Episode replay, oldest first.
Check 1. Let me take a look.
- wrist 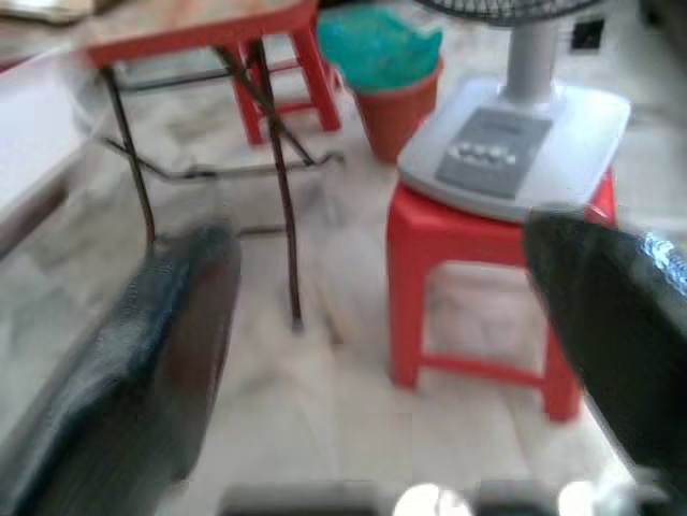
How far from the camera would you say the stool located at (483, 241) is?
20.7 inches.

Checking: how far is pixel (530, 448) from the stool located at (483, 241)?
18.4 inches.

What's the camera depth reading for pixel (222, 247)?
3.2 inches.

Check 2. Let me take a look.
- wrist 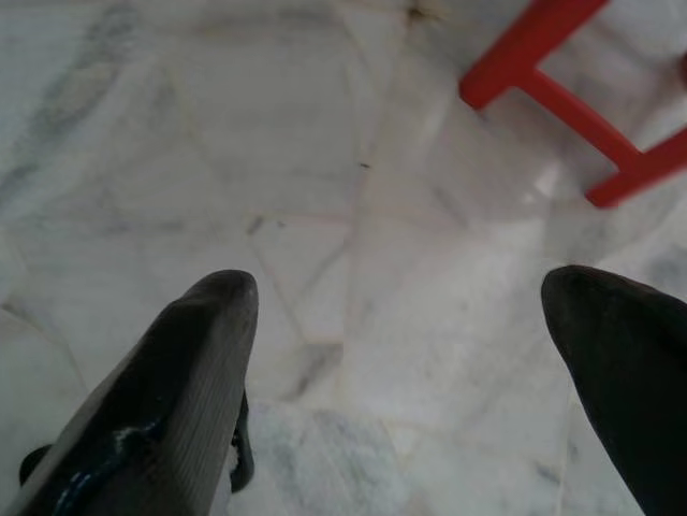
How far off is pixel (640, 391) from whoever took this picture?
2.8 inches.

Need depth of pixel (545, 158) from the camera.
32.0 inches.

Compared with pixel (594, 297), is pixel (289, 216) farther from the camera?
Yes.

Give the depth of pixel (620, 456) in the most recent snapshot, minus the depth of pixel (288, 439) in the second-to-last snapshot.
-31.0 inches.

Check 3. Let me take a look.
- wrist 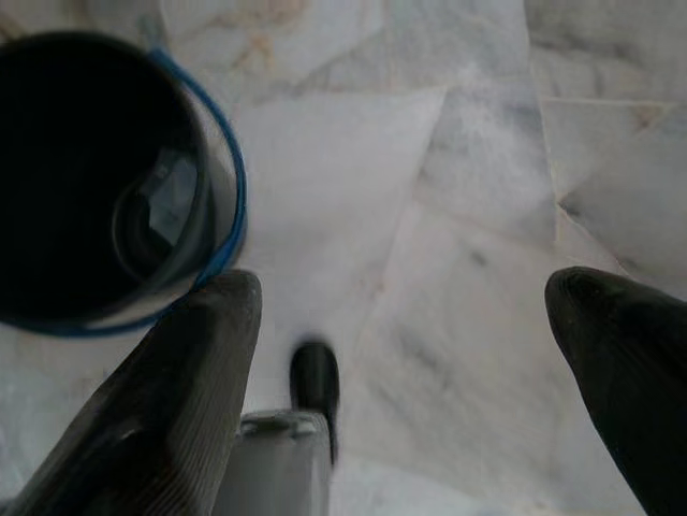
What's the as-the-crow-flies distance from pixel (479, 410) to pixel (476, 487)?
4.3 inches.

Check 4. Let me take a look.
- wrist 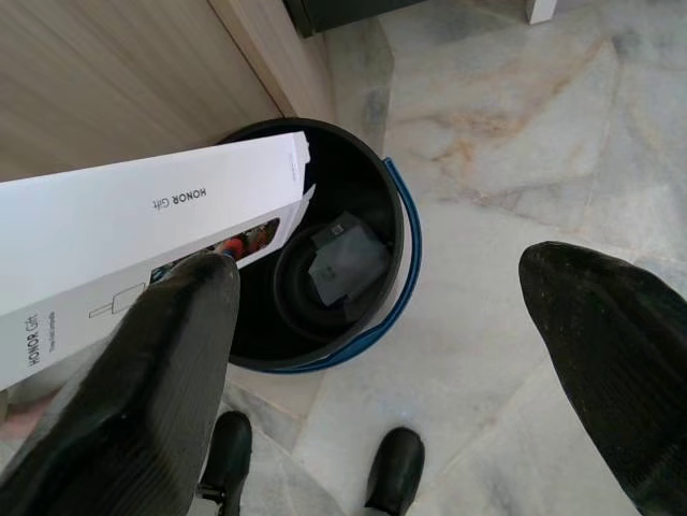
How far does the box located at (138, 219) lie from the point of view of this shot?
10.5 inches.

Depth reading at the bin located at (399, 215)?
18.1 inches.

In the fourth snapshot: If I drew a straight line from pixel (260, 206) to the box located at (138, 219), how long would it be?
4.5 inches.

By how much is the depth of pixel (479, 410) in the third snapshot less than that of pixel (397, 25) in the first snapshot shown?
15.9 inches.

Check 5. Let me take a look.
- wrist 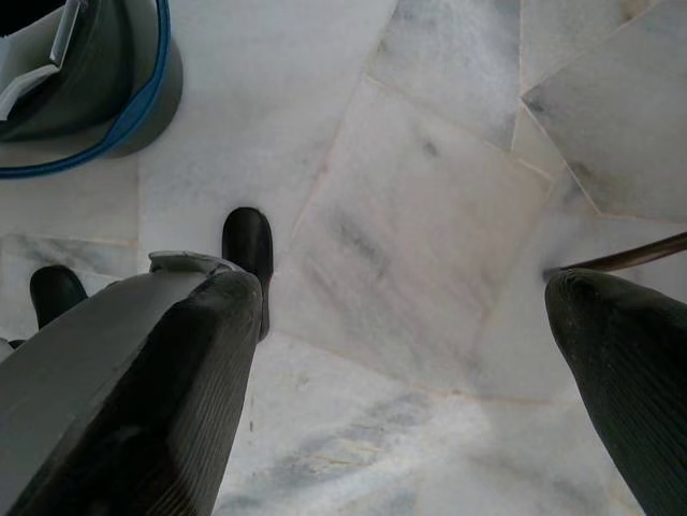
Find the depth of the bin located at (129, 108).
16.5 inches.

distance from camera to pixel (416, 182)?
24.6 inches.

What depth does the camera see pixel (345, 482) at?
26.5 inches.

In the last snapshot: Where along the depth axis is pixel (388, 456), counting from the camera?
26.5 inches.

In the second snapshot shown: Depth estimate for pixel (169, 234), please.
26.3 inches.

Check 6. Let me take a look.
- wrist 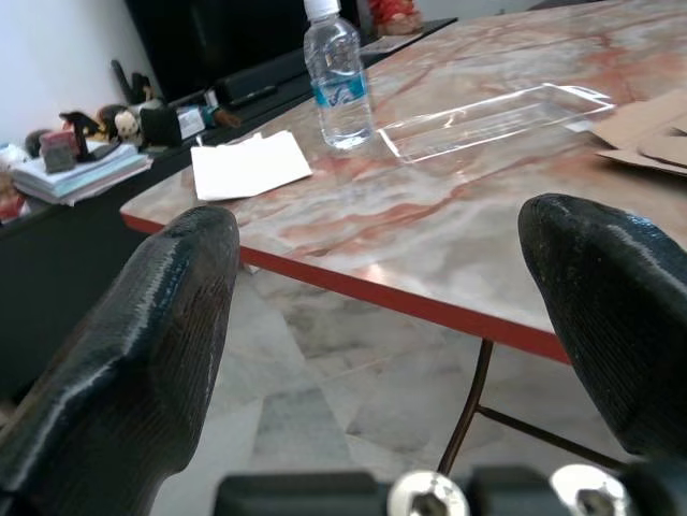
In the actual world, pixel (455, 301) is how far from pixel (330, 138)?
10.6 inches.

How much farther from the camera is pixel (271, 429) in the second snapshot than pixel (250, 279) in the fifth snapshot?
21.2 inches.

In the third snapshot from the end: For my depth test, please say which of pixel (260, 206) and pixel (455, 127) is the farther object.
Pixel (455, 127).

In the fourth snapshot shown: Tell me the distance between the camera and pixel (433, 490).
24.6 inches.

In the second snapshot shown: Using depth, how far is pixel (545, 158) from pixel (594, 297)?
32.5 inches.

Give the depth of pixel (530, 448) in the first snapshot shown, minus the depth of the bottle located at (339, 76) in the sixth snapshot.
13.6 inches.

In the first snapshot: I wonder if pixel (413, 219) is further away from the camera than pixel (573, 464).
No.

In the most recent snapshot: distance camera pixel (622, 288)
2.5 inches.

